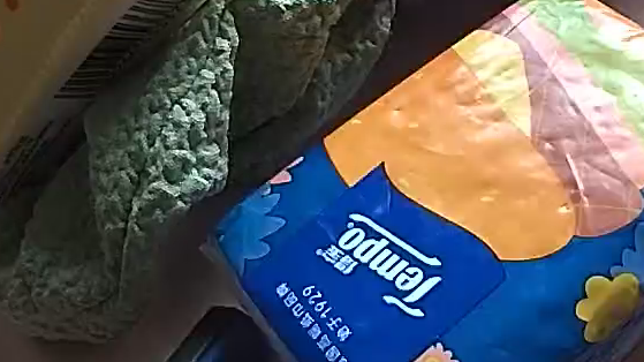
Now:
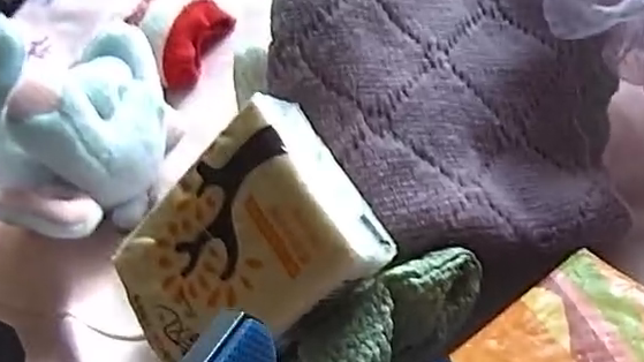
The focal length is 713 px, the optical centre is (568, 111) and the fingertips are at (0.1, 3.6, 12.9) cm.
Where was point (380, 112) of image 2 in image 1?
out of view
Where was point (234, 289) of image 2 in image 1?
out of view
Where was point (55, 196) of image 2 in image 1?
out of view
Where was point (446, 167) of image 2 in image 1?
out of view
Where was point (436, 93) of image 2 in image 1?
out of view
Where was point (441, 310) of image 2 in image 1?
[322, 59]
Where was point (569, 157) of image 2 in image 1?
out of view
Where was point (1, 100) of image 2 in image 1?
out of view
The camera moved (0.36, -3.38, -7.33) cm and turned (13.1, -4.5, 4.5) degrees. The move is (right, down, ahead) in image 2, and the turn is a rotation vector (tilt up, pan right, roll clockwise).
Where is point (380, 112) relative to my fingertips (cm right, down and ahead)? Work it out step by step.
Same point in image 1: out of view, so can't triangulate
Estimated depth ≈ 20.0 cm
Right of the camera = (x - centre x) × depth / focal length = (380 - 568) × 20.0 / 713 = -5.3 cm
Down from the camera = (y - centre y) × depth / focal length = (112 - 111) × 20.0 / 713 = 0.0 cm
From the fingertips = (right, down, depth) - fingertips = (-5.3, 0.0, 20.0) - (0.1, 3.6, 12.9) = (-5.4, -3.6, 7.1) cm
Between the fingers? no
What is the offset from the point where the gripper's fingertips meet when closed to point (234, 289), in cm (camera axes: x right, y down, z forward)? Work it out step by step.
Same point in image 1: out of view, so can't triangulate
Estimated depth ≈ 16.3 cm
Right of the camera ≈ -8.5 cm
Down from the camera ≈ 4.5 cm
From the fingertips = (right, down, depth) - fingertips = (-8.5, 4.5, 16.3) - (0.1, 3.6, 12.9) = (-8.6, 0.9, 3.4) cm
Between the fingers? no
